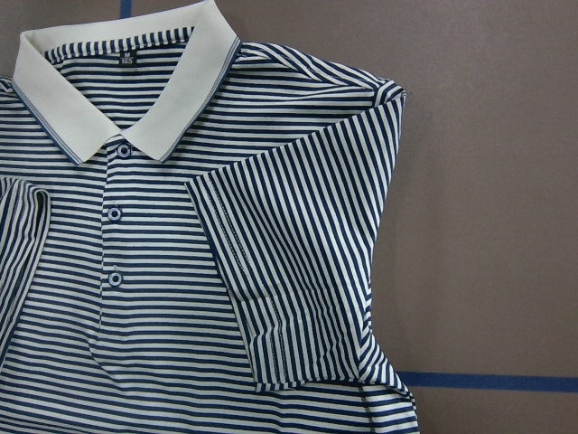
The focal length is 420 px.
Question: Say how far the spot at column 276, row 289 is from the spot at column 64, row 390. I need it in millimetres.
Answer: 180 millimetres

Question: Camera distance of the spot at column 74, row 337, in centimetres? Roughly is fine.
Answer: 32 centimetres

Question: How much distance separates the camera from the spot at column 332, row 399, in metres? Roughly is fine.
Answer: 0.29 metres

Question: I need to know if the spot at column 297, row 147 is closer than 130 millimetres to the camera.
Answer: no

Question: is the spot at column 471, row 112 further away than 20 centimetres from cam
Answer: yes

